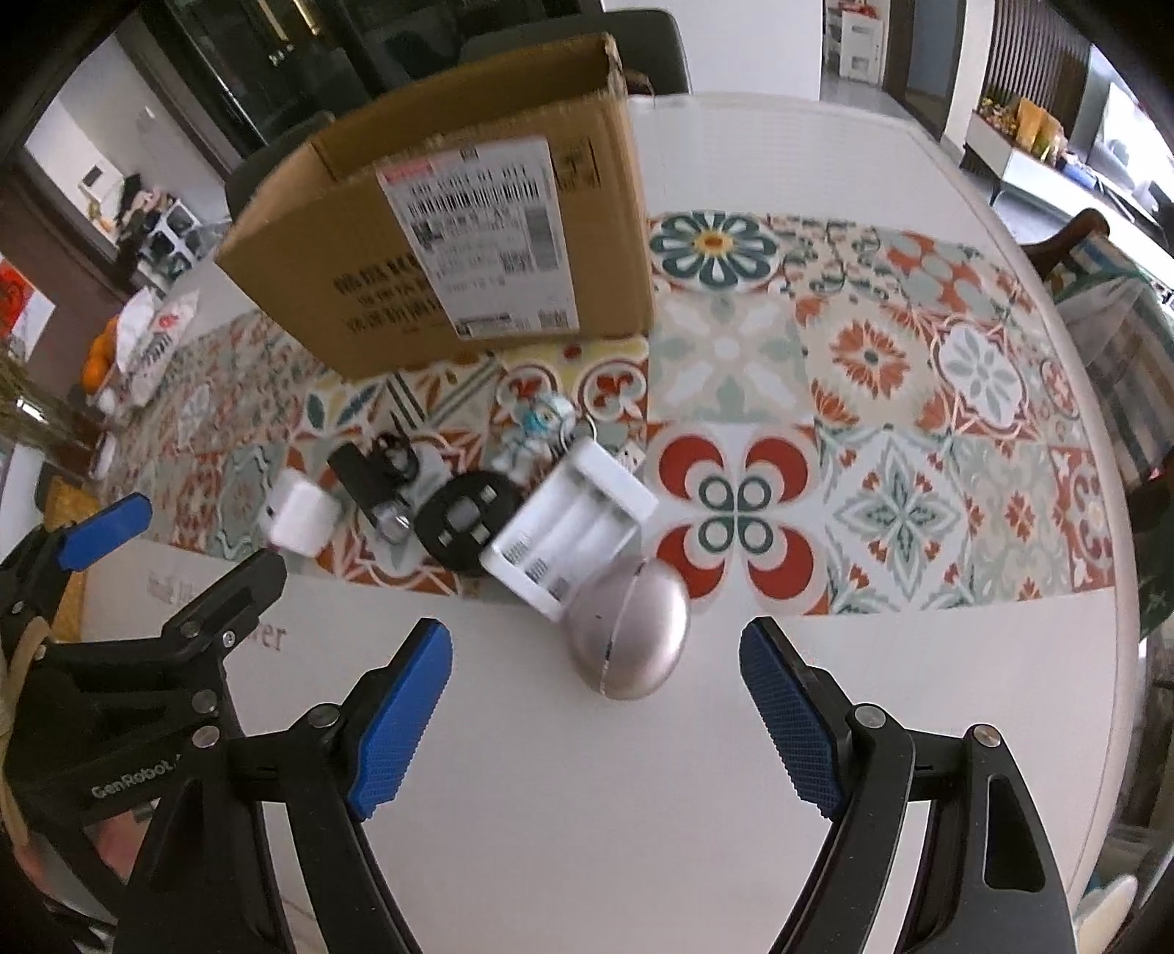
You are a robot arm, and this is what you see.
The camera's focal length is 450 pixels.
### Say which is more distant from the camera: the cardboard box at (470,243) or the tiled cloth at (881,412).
That would be the tiled cloth.

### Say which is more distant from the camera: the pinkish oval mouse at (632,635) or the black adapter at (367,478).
That would be the black adapter.

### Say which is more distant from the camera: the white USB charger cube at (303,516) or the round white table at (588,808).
That would be the white USB charger cube.

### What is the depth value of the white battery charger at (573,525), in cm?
Depth: 20.9 cm.

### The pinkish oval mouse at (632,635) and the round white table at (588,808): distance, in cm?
About 9.5 cm, straight-line.

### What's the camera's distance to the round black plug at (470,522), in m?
I'd say 0.211 m.

